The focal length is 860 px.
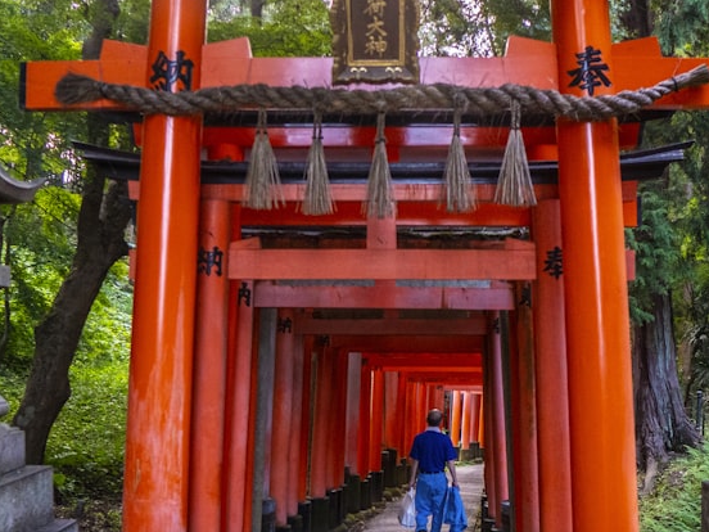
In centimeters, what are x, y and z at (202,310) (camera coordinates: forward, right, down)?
(576, -102, 30)

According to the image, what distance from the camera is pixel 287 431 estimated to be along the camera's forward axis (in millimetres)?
9808

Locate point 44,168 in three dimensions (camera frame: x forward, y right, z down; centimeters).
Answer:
(1090, -385, -119)

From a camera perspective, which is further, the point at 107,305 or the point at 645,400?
the point at 107,305

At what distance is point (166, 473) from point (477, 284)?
2.95 metres

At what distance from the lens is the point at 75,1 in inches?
460

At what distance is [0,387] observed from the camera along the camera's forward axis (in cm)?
1404

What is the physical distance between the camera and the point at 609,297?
5.18 meters

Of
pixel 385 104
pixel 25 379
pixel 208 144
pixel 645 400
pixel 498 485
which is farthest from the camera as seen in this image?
pixel 25 379

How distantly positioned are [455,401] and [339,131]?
2673cm

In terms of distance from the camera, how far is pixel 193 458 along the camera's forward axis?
18.2 ft

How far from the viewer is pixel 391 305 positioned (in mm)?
7715

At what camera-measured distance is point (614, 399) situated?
5.05 metres

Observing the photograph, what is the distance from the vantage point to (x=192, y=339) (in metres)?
5.46

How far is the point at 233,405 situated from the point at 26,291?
9.08 metres

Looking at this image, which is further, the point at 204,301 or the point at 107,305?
the point at 107,305

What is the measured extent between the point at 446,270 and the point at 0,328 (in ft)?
39.1

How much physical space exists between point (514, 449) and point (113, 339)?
48.6ft

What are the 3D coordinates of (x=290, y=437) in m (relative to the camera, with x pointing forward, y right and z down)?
(10.27, -0.77, 2.08)

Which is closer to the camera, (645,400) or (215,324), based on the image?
(215,324)

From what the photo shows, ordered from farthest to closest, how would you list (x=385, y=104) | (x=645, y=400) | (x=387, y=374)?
(x=387, y=374) → (x=645, y=400) → (x=385, y=104)

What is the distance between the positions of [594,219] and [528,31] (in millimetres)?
5498

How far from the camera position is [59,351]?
9699mm
